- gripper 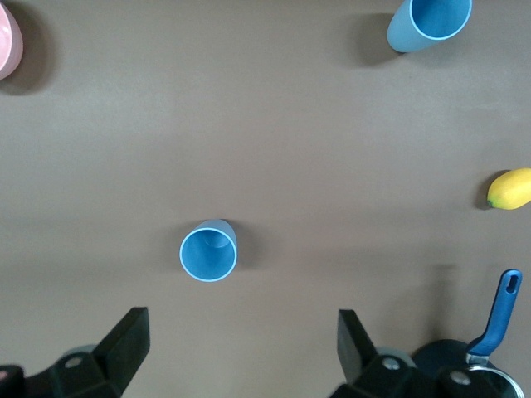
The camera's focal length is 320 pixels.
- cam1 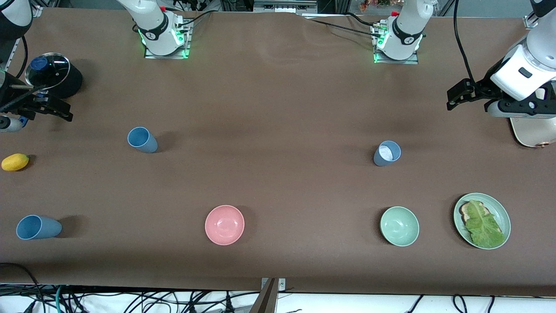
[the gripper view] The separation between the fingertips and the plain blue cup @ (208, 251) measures 37 cm.
